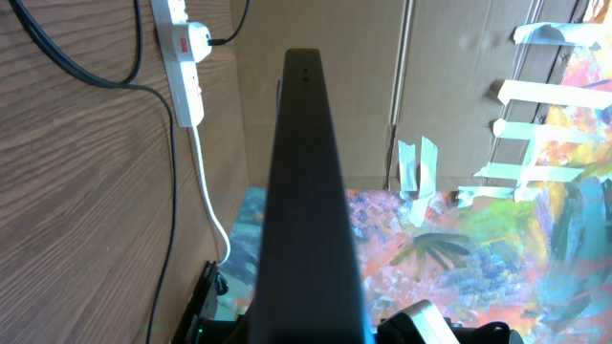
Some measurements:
Is distance camera to the spot at (183, 205) smaller than 400 mm? Yes or no?
no

What's the depth of the spot at (91, 175) in this frame? Roughly is fine.
300 mm or so.

How far is the spot at (482, 27) from the spot at (91, 175)? Roughly is fine.
Somewhere around 891 mm.

